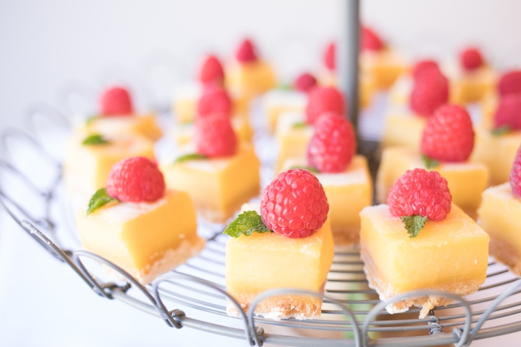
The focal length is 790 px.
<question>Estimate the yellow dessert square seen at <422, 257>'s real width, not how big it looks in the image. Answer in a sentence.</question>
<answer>Width-wise, the yellow dessert square seen at <422, 257> comes in at 31 mm.</answer>
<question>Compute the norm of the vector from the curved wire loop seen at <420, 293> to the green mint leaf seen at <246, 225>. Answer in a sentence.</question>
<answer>A straight line from the curved wire loop seen at <420, 293> to the green mint leaf seen at <246, 225> would be 67 mm long.</answer>
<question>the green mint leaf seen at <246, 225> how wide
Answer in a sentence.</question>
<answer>The real-world width of the green mint leaf seen at <246, 225> is close to 8 mm.</answer>
